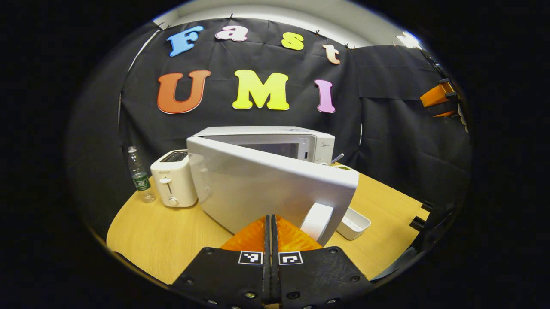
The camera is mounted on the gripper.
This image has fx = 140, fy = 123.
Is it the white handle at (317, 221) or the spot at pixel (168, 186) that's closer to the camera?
The white handle at (317, 221) and the spot at pixel (168, 186) differ in depth, and the closer of them is the white handle at (317, 221).
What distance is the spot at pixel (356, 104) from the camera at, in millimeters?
The distance from the camera to the spot at pixel (356, 104) is 905 mm.
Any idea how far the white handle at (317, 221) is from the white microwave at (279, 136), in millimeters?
A straight line from the white handle at (317, 221) to the white microwave at (279, 136) would be 269 mm long.
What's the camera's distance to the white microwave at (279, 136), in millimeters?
From the lens, the white microwave at (279, 136) is about 345 mm away.
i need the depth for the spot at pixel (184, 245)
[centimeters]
In this image, the depth of the spot at pixel (184, 245) is roughly 19.0 cm.
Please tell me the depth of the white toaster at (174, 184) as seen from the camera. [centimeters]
The white toaster at (174, 184) lies at roughly 28.9 cm from the camera.
